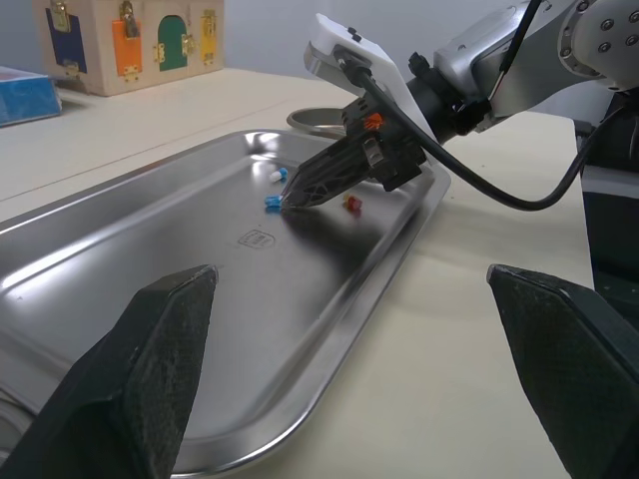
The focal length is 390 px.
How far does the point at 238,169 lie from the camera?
365 millimetres

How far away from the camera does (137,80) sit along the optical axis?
612 mm

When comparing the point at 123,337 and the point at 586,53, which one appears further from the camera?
the point at 586,53

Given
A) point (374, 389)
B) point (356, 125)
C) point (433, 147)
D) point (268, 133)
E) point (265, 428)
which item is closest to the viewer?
point (265, 428)

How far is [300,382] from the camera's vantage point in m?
0.142

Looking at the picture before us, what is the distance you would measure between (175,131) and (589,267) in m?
0.419

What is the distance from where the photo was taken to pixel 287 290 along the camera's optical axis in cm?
21.7

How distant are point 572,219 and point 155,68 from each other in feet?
2.064

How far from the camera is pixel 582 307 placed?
0.070m

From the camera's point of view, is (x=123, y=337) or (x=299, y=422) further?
(x=299, y=422)

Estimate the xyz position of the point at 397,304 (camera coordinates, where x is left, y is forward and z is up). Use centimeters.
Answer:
(-4.1, 21.0, -3.4)

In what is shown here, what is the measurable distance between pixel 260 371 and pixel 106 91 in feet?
1.868

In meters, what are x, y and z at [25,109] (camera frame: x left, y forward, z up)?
(0.338, 0.450, 0.152)

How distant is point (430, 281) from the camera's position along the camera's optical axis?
22.8 cm

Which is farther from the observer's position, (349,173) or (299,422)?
(349,173)

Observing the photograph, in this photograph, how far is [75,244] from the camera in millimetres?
245

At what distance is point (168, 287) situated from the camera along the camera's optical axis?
0.077 metres

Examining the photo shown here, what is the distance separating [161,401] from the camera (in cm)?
6.6

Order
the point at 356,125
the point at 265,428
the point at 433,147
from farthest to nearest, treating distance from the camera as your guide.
the point at 356,125, the point at 433,147, the point at 265,428

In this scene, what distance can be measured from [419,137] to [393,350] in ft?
0.364

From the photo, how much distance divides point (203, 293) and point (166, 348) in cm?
2.4

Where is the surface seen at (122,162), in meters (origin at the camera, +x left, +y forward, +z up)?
(0.186, 0.371, 0.075)
